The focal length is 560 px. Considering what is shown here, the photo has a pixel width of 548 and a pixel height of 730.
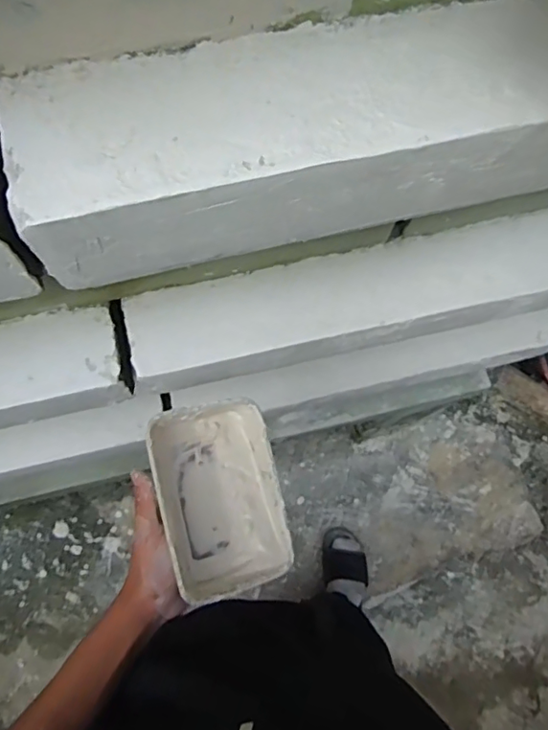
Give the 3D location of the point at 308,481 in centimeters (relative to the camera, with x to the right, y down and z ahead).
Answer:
(9.5, 32.5, 157.5)

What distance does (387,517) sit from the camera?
1.561 m

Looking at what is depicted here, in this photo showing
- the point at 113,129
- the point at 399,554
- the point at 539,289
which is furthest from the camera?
the point at 399,554

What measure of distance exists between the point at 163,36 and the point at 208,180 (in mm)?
84

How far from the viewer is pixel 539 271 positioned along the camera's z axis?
1.908 feet

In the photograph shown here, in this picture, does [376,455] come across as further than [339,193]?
Yes

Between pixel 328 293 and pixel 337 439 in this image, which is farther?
pixel 337 439

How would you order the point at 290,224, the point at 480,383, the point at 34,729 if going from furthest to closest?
the point at 480,383, the point at 34,729, the point at 290,224

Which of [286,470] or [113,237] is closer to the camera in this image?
[113,237]

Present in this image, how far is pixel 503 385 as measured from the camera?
1654 mm

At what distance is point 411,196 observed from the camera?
0.342 metres

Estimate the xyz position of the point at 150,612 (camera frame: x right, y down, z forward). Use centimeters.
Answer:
(-10.7, 21.5, 49.1)

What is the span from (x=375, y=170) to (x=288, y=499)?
4.446ft

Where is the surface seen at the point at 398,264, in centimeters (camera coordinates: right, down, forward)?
(12.8, -10.4, 58.4)

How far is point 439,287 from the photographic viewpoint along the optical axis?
583 millimetres

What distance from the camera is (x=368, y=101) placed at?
0.973 feet

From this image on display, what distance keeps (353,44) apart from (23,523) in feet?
4.875

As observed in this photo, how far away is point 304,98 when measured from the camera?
0.296 metres

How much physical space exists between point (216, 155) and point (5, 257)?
124 millimetres

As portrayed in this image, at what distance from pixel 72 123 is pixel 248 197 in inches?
3.81

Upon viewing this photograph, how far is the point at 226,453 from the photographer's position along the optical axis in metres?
0.557

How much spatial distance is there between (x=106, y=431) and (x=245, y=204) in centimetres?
57.2

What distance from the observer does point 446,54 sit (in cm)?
30.8
